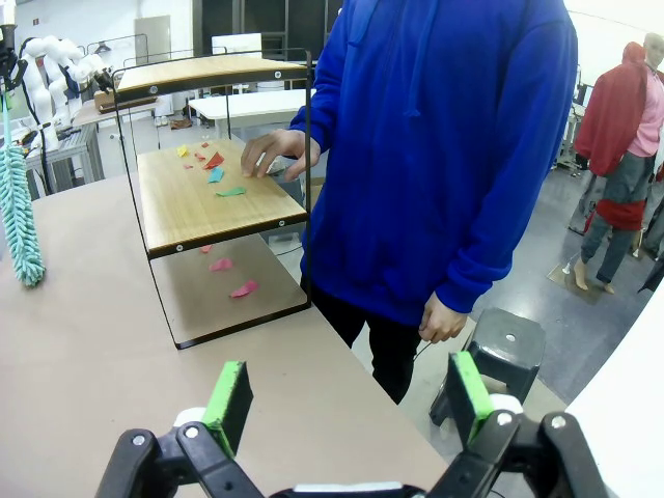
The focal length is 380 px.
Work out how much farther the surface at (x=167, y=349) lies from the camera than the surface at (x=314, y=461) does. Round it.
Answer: around 0.12 m
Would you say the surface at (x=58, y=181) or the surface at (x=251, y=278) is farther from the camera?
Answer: the surface at (x=58, y=181)
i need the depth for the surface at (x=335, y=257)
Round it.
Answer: around 0.71 m
